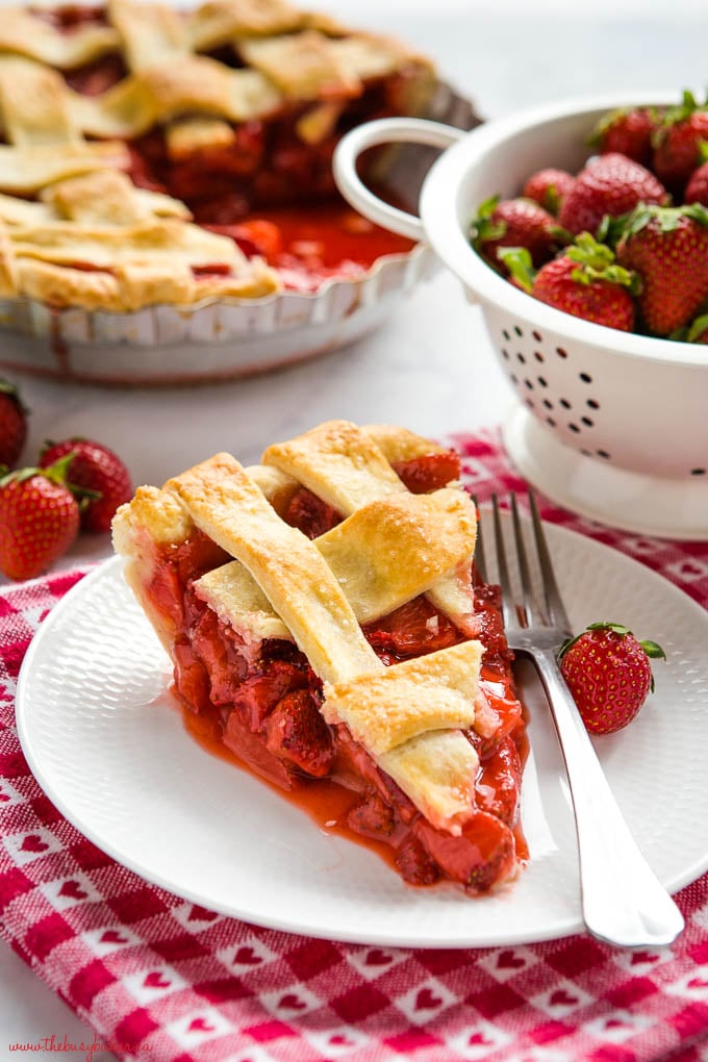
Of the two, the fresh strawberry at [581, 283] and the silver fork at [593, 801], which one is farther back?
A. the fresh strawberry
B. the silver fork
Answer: A
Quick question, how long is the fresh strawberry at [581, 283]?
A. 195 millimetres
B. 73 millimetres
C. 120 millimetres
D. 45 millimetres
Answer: D
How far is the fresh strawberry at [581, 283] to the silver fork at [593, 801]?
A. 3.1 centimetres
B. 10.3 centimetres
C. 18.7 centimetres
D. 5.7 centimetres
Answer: C
